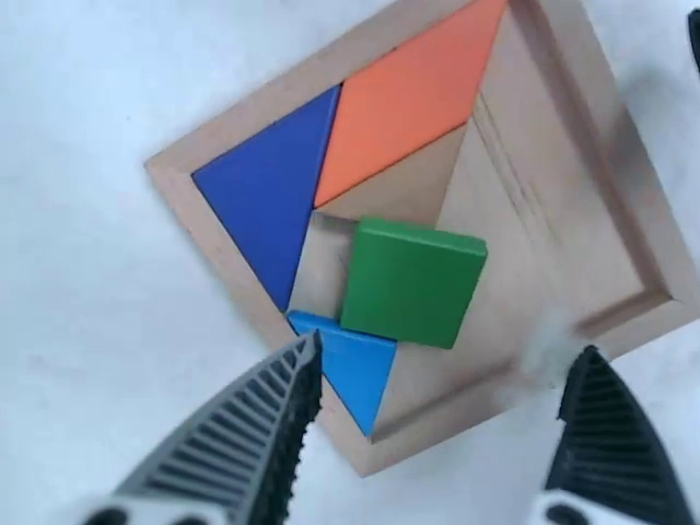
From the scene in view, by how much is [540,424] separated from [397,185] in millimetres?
92

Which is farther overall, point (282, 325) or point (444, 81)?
point (282, 325)

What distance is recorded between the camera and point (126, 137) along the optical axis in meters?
0.146

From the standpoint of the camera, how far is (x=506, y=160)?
14.0 cm

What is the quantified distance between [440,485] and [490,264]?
0.265ft

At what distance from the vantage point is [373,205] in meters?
0.142

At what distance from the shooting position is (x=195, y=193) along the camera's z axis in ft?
0.474

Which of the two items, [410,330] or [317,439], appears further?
[317,439]

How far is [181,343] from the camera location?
0.164 metres

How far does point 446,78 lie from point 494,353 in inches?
3.31

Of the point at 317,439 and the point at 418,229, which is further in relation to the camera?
the point at 317,439

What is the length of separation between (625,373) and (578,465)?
0.084 m

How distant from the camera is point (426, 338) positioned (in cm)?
14.8

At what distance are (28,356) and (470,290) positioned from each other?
0.147 meters

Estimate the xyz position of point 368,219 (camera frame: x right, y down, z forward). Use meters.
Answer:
(0.005, -0.012, 0.141)

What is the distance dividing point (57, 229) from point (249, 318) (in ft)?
0.217

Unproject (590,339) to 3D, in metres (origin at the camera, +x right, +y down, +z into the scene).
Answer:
(0.073, 0.023, 0.151)

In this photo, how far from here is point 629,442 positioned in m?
0.088

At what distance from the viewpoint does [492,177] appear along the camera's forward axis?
0.464ft

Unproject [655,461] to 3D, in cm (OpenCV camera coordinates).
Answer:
(5.2, 3.3, 8.3)

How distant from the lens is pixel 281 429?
0.096m
